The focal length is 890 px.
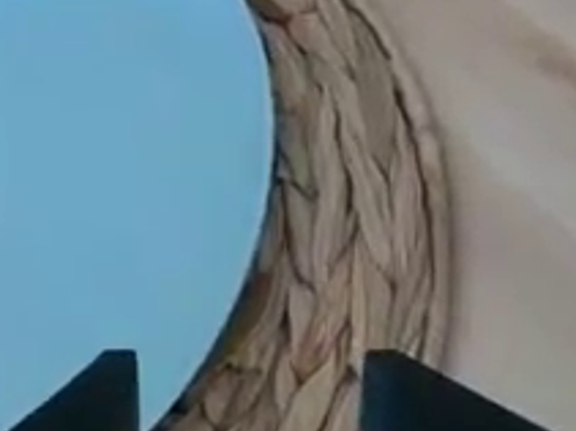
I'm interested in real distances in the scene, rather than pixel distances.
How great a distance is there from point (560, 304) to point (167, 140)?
15.5 centimetres

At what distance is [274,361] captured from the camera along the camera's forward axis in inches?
11.87

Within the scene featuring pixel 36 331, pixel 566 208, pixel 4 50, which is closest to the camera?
pixel 566 208

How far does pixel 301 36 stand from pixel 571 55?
0.313 feet

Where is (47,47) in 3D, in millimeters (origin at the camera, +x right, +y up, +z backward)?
(-108, 75, -389)

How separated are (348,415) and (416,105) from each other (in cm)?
10.9

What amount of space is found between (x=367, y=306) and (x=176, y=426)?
78 mm

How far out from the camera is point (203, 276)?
312 millimetres

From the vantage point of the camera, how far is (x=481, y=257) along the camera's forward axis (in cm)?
29.3

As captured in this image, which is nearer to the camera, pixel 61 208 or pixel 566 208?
pixel 566 208

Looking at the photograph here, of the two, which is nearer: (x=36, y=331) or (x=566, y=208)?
(x=566, y=208)

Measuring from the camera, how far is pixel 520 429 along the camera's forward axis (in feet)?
0.282

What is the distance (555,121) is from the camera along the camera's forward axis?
0.297m

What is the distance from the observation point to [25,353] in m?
0.342

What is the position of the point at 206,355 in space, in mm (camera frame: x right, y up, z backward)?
(-28, -47, -292)

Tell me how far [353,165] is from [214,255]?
0.058m

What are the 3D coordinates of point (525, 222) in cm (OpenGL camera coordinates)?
(7.3, -0.2, -29.1)

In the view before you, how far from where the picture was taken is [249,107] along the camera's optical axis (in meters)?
0.322

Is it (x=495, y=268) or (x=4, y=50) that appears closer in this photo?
(x=495, y=268)

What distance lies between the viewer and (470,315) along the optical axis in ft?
0.946

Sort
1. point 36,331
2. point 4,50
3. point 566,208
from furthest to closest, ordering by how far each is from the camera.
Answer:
point 4,50
point 36,331
point 566,208

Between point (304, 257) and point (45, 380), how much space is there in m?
0.113

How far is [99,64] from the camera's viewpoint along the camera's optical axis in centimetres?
37.4
